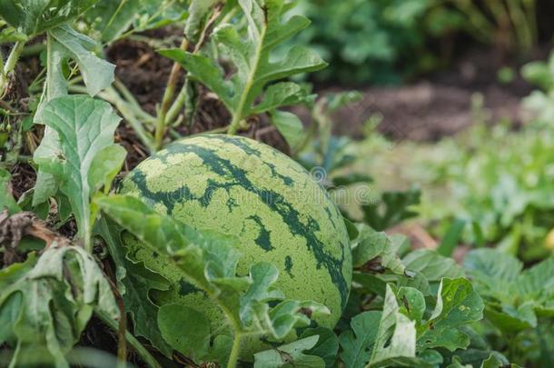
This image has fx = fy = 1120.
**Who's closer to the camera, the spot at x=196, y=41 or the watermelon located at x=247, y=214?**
Going with the watermelon located at x=247, y=214.

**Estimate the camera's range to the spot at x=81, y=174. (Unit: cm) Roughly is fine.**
107 cm or so.

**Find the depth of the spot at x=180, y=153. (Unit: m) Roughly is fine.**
About 1.17 m from the camera.

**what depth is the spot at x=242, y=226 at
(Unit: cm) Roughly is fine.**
That's 111 cm.

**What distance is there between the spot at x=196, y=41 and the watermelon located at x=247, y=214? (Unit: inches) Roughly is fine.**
It comes to 11 in.

